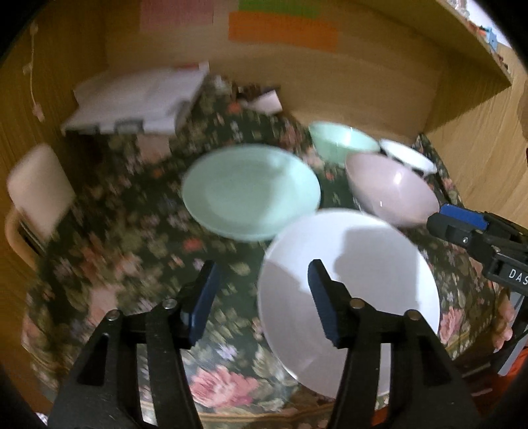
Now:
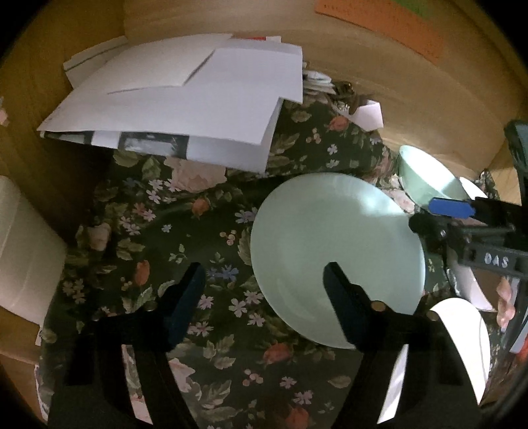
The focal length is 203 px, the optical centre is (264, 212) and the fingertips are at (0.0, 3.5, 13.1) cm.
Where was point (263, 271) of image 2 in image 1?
[190, 201]
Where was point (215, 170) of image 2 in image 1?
[164, 147]
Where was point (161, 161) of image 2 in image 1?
[134, 143]
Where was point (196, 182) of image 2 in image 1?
[155, 157]
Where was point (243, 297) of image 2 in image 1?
[177, 215]
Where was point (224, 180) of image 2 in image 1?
[170, 154]
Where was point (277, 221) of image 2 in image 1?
[201, 174]
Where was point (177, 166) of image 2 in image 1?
[143, 146]
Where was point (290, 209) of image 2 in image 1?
[211, 168]
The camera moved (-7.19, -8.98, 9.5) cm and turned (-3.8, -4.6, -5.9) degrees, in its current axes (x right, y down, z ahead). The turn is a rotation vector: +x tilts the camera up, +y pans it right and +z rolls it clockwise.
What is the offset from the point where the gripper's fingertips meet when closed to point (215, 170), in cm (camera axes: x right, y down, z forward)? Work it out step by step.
In image 1: (164, 147)
Lens distortion: too large to triangulate
Depth ~ 16.1 cm
Right of the camera ~ -4.0 cm
Down from the camera ~ -3.5 cm
From the fingertips = (right, down, depth) - fingertips = (-4.0, -3.5, 16.1) - (0.0, 3.5, 13.1) = (-4.0, -7.0, 3.0) cm
Would closing now pinch that exact spot? no
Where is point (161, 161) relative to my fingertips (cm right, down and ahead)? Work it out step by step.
In image 1: (134, 143)
Lens distortion: too large to triangulate
Depth ~ 14.5 cm
Right of the camera ~ -8.3 cm
Down from the camera ~ -4.1 cm
From the fingertips = (right, down, depth) - fingertips = (-8.3, -4.1, 14.5) - (0.0, 3.5, 13.1) = (-8.3, -7.6, 1.4) cm
Would closing now pinch that exact spot? no
